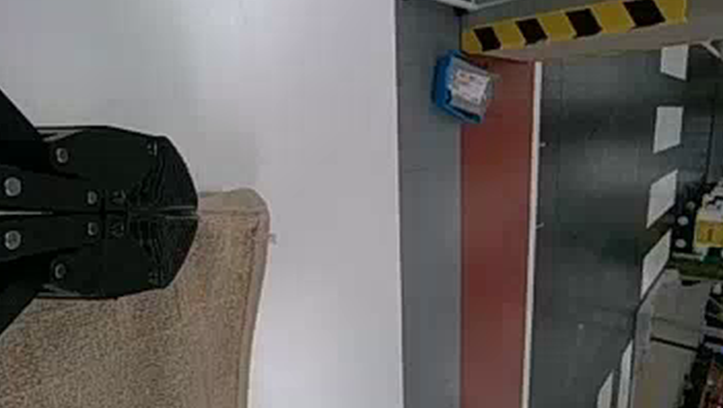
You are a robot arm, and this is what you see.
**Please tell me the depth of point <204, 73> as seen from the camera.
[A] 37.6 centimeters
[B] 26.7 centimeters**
[B]

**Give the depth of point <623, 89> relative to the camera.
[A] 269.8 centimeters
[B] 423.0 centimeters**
[B]

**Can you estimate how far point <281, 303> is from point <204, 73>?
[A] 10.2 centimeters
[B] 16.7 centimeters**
[B]

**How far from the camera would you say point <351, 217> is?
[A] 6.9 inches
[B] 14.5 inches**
[B]

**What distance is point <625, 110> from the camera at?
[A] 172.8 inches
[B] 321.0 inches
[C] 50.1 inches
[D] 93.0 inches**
[A]

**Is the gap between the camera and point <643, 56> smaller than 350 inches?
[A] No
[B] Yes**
[B]

